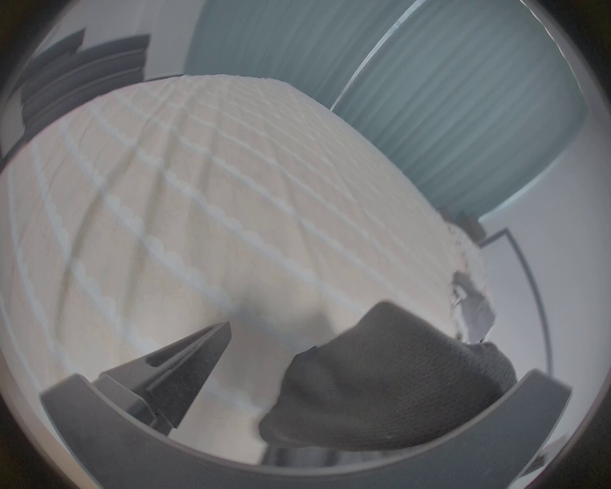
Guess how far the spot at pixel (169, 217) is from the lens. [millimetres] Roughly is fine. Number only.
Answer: 147
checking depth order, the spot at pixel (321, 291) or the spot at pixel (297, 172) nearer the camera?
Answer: spot at pixel (321, 291)
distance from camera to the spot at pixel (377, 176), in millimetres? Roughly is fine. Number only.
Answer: 569
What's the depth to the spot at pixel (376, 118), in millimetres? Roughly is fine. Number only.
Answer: 1014
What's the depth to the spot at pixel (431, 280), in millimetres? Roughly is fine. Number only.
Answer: 416
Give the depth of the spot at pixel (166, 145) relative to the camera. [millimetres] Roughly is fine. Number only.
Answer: 179
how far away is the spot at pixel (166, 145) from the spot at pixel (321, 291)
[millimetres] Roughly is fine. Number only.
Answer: 311
